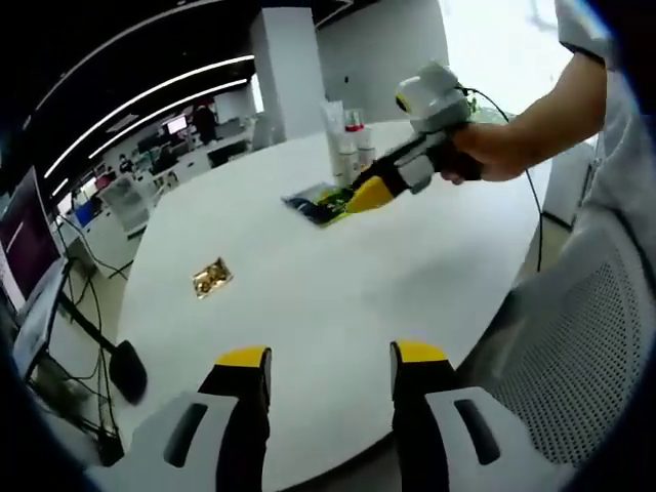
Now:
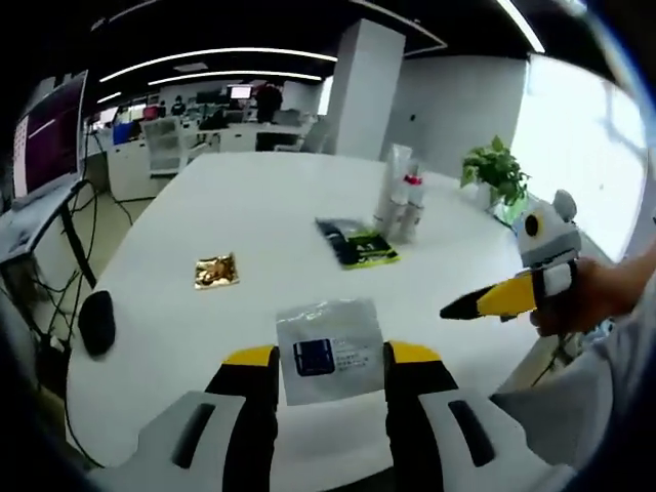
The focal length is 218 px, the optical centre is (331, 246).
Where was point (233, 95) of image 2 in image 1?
[171, 131]
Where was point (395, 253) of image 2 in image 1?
hidden
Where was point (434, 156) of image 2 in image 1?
[380, 105]
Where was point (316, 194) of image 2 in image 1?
[277, 180]
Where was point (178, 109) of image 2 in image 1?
[126, 166]
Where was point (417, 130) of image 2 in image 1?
[357, 89]
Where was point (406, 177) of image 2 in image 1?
[347, 128]
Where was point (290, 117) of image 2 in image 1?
[232, 127]
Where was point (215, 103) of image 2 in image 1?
[157, 145]
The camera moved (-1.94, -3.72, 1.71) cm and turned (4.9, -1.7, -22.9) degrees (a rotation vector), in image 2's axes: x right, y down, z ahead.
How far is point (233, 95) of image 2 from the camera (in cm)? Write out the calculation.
In image 1: (171, 131)
Lens distortion: too large to triangulate
Depth ≈ 365.0 cm
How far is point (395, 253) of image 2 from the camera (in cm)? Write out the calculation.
In image 1: hidden, so can't triangulate
Depth ≈ 38.2 cm
